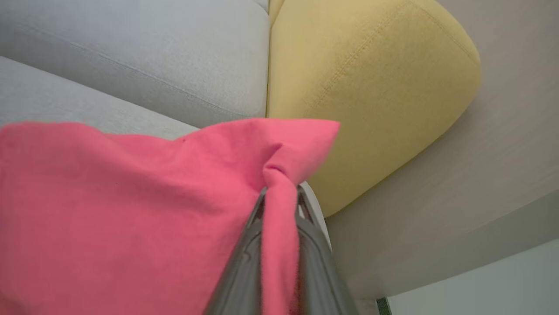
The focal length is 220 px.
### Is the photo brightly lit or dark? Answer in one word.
Bright

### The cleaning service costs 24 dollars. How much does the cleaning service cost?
The cleaning service costs 24 dollars.

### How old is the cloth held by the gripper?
The photo can't show how old the cloth is.

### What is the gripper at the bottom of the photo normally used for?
Grasping and holding things

### Order the point at (423,22) and the point at (96,26) by distance to the camera: which is closest? Answer in JSON.
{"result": "point at (423,22)"}

### Estimate the distance that separates the point at (381,254) and the point at (287,37). [mm] Answer in JSON.
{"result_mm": 689}

### What is the depth value of the point at (287,37) in mm? Answer in JSON.
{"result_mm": 681}

